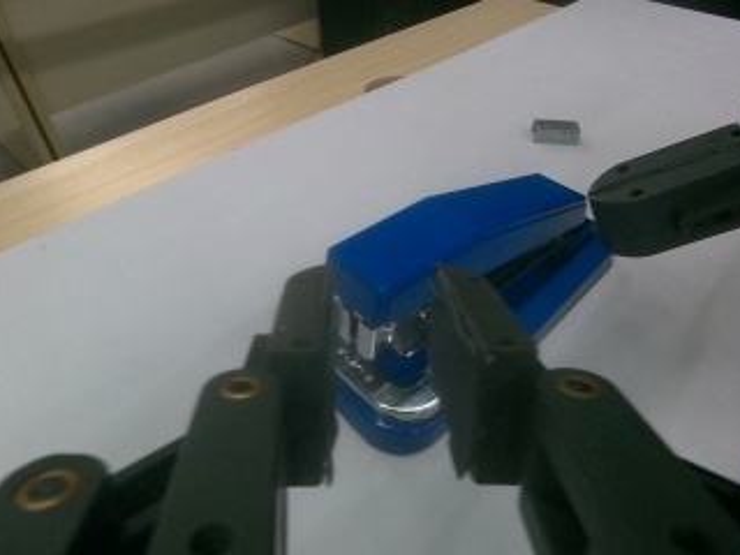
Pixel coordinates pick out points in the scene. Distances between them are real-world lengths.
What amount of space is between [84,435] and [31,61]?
4.157 ft

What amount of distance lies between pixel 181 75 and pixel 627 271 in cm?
164.6

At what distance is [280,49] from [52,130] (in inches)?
32.87

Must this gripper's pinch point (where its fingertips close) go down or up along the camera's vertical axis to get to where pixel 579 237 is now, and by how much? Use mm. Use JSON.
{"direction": "up", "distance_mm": 24}

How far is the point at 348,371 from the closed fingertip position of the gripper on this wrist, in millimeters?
50

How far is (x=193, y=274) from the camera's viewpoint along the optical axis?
0.686 ft

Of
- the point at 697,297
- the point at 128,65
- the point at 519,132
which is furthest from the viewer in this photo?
the point at 128,65

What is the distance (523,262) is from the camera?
18.6 centimetres

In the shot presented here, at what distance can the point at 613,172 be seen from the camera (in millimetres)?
149

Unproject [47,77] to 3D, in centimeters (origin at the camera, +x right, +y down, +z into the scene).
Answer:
(-75.9, -47.1, 112.2)

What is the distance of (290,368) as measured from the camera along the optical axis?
78 millimetres

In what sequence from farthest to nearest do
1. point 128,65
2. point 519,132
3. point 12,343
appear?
point 128,65 > point 519,132 > point 12,343

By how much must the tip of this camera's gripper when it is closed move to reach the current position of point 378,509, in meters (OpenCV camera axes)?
(0.001, 0.059, 0.031)

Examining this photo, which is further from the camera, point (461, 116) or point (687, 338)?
point (461, 116)

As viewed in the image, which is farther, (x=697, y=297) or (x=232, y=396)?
(x=697, y=297)

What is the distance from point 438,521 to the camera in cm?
14.3

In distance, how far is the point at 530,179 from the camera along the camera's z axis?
0.633ft

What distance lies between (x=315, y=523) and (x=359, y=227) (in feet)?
0.43

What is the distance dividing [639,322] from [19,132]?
4.587 feet

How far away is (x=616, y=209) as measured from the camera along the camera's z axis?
14.1 centimetres

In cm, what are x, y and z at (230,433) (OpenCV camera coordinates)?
(-1.8, 2.0, 6.2)

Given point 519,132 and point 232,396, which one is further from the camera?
point 519,132

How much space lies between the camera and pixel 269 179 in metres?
0.26

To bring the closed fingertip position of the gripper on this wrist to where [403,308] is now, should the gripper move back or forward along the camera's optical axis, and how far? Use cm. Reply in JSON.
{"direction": "forward", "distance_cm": 2.0}

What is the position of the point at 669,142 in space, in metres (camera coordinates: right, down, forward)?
(0.164, -0.075, 0.288)

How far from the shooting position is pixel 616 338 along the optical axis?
19.1cm
